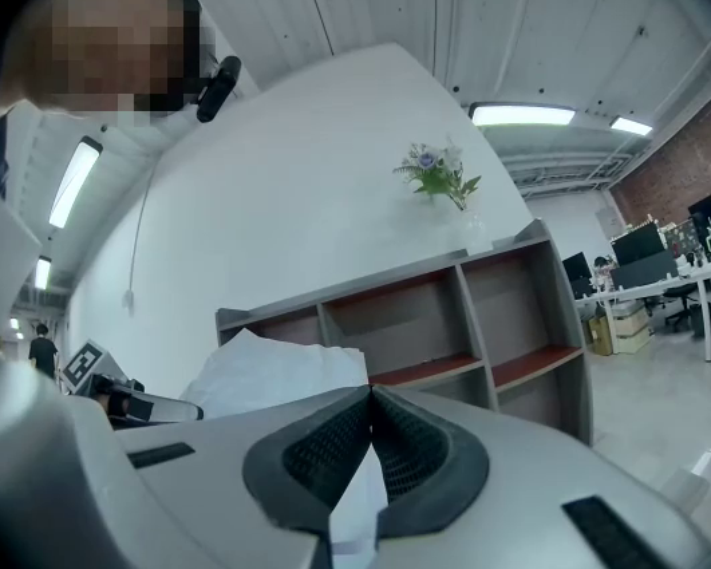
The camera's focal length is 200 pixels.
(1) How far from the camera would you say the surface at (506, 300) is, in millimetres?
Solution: 468 mm
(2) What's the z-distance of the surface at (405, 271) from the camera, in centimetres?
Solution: 54.3 cm
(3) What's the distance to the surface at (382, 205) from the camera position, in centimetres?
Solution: 60.8 cm
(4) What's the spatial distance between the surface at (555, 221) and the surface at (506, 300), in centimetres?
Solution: 437.5 cm
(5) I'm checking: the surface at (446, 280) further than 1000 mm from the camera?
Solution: No
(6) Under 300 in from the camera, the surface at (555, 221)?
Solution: Yes
